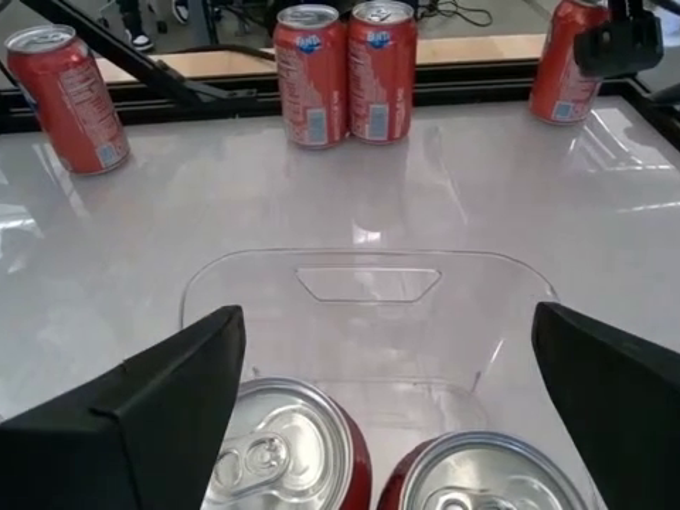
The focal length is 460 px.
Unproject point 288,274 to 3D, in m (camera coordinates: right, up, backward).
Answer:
(-0.040, -0.015, -0.363)

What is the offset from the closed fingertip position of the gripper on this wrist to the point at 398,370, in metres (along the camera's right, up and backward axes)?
(0.026, -0.057, -0.193)

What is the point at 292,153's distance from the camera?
1.568ft

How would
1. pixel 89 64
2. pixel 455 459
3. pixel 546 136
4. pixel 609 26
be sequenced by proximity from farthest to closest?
1. pixel 546 136
2. pixel 89 64
3. pixel 609 26
4. pixel 455 459

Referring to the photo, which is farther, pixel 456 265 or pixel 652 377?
pixel 456 265

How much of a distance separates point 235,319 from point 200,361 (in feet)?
0.066

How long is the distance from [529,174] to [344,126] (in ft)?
0.623

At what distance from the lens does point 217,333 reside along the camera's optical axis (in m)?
0.094

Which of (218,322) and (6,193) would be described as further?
(6,193)

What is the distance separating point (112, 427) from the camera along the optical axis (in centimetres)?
6.1

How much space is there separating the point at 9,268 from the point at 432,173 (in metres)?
0.378

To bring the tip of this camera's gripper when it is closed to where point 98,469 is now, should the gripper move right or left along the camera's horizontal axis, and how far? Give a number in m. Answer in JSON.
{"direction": "left", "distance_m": 0.043}

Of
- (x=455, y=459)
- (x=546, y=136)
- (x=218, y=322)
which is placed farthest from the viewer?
(x=546, y=136)

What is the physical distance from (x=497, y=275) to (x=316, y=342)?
151 millimetres

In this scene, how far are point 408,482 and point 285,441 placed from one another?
0.132 feet

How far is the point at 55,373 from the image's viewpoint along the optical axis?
308 mm

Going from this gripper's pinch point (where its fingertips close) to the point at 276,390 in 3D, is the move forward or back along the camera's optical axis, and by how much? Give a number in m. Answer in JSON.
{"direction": "forward", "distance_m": 0.050}

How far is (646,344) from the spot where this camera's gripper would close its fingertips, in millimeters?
51

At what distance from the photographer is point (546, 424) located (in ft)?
0.900

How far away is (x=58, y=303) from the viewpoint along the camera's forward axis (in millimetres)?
349

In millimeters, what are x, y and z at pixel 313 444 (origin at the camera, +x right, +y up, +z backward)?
(-8, -60, -146)

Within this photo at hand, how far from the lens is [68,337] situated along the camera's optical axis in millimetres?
327

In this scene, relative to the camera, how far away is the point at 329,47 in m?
0.398

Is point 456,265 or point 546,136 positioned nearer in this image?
point 456,265

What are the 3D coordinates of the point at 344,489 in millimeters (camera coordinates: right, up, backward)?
(2, -70, -137)

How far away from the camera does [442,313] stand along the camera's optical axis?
0.332 m
